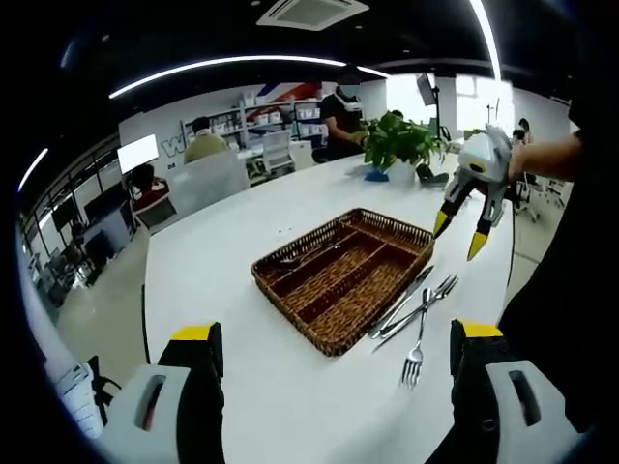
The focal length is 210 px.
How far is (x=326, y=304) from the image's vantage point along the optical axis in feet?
1.148

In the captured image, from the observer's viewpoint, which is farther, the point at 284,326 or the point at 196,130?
the point at 196,130

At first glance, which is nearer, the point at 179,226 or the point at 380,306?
the point at 380,306

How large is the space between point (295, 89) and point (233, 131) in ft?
6.916

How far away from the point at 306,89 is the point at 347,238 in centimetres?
604.8

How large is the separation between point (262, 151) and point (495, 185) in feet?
9.604

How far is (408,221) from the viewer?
59.0cm

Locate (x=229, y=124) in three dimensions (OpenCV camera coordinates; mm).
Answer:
(-2483, -2874, 4118)

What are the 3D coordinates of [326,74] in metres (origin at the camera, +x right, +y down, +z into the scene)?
(-0.062, -4.839, 4.622)

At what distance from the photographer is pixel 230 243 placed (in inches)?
22.95

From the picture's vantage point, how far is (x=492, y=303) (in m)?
0.295

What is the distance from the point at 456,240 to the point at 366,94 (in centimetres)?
648.3

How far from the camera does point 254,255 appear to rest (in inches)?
20.28

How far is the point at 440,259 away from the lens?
42.9 centimetres

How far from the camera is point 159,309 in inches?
13.72

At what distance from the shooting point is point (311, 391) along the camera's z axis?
22.4cm

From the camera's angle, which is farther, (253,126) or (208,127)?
(253,126)

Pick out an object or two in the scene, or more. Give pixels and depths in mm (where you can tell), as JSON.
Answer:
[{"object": "steel table knife", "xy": [401, 301], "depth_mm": 349}, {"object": "brown wicker cutlery tray", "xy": [340, 278]}, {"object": "white tabletop", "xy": [222, 280], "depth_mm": 437}]
